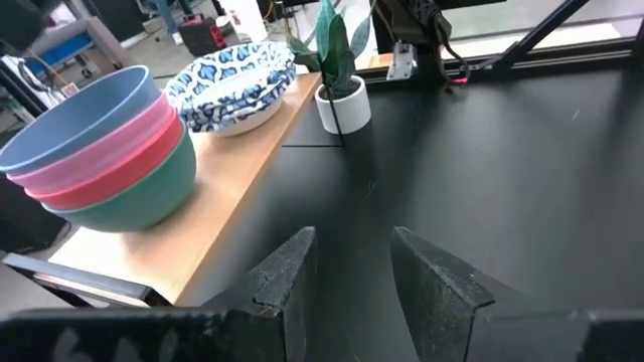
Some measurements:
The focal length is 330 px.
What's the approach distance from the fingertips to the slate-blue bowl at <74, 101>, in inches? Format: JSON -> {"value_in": 10.3}
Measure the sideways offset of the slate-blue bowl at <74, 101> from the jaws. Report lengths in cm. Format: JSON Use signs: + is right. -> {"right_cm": -28.1}
